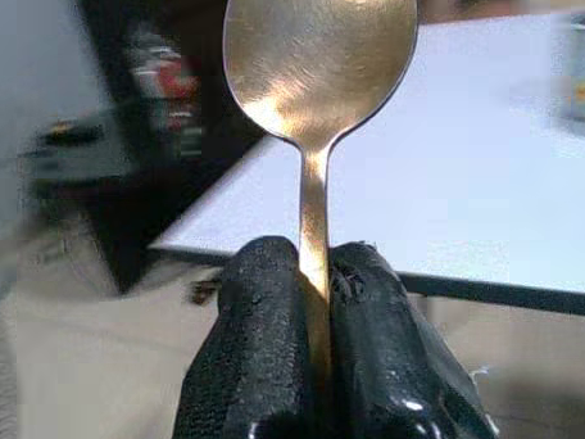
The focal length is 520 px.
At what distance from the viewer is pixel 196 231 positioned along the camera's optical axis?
1.337ft

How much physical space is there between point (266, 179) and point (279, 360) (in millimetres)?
412

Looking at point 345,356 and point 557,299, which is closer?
point 345,356

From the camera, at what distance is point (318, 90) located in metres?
0.117

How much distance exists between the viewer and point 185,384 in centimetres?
6.8

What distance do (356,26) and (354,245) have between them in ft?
0.170

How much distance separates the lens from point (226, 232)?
39.8cm

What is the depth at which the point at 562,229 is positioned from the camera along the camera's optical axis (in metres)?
0.331

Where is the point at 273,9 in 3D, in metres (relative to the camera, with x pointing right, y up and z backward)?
(-0.004, 0.050, -0.122)

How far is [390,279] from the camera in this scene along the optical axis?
3.25 inches

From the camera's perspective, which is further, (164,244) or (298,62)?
(164,244)

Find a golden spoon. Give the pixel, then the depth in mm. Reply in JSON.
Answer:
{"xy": [321, 26], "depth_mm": 119}

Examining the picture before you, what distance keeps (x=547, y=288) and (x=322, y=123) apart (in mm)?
221

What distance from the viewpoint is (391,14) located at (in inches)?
4.60

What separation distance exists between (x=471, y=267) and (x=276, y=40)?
9.10 inches

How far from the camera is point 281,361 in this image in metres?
0.061

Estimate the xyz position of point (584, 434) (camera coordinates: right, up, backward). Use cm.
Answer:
(47.5, -35.1, -85.6)
